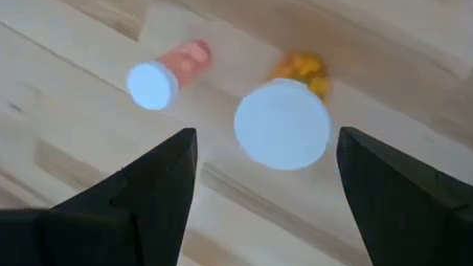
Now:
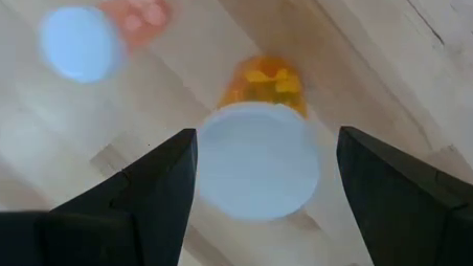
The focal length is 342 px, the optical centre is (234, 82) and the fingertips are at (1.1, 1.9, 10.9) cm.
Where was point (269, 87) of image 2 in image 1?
[295, 73]
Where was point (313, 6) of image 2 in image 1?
[302, 3]
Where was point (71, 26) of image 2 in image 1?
[143, 76]
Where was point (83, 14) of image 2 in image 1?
[146, 67]
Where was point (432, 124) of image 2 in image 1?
[449, 57]
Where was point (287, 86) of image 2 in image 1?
[307, 68]
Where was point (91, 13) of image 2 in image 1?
[152, 64]
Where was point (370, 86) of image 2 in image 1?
[375, 45]
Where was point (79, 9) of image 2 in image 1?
[143, 65]
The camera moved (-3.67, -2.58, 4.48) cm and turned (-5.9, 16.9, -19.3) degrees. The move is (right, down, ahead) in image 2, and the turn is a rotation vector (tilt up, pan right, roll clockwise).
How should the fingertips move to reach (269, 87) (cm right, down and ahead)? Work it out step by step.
Same point in image 1: (295, 73)
Lens distortion: small
With the camera's turn undone = (295, 73) rotated by (5.9, -16.9, 19.3) degrees = (201, 42)
Parallax in x = 201 - 269 = -68 px
Pixels from centre = 201 - 234 = -33 px
Depth = (focal length · move right - pixels from centre · move ahead) / parallax = (342 · (-3.67) - (-33) · 4.48) / (-68) = (-1255.14 - (-147.84)) / (-68) = -1107.3 / (-68) = 16.3 cm
Right of the camera = (x - centre x) · depth / focal length = (269 - 234) · 16.3 / 342 = 1.7 cm
Down from the camera = (y - centre y) · depth / focal length = (87 - 82) · 16.3 / 342 = 0.2 cm
Offset = (right, down, depth) - fingertips = (1.7, 0.2, 16.3) - (1.1, 1.9, 10.9) = (0.6, -1.7, 5.4) cm
Between the fingers? no
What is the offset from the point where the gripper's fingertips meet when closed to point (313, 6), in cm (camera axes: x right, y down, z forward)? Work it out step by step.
Same point in image 1: (302, 3)
Lens distortion: small
With the camera's turn undone = (302, 3) rotated by (5.9, -16.9, 19.3) degrees = (231, -22)
Parallax in x = 231 - 313 = -82 px
Pixels from centre = 231 - 234 = -3 px
Depth = (focal length · move right - pixels from centre · move ahead) / parallax = (342 · (-3.67) - (-3) · 4.48) / (-82) = (-1255.14 - (-13.44)) / (-82) = -1241.7 / (-82) = 15.1 cm
Right of the camera = (x - centre x) · depth / focal length = (313 - 234) · 15.1 / 342 = 3.5 cm
Down from the camera = (y - centre y) · depth / focal length = (6 - 82) · 15.1 / 342 = -3.4 cm
Offset = (right, down, depth) - fingertips = (3.5, -3.4, 15.1) - (1.1, 1.9, 10.9) = (2.4, -5.3, 4.2) cm
Between the fingers? no
